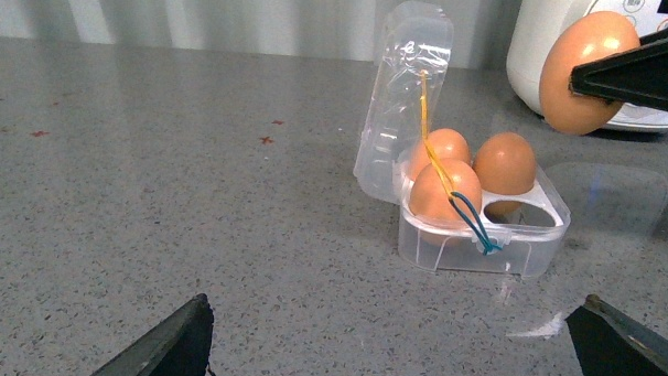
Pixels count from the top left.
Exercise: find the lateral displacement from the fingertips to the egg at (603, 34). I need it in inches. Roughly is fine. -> 4 to the right
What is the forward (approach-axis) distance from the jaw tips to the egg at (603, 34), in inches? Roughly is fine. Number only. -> 5
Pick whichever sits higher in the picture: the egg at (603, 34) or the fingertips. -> the egg at (603, 34)
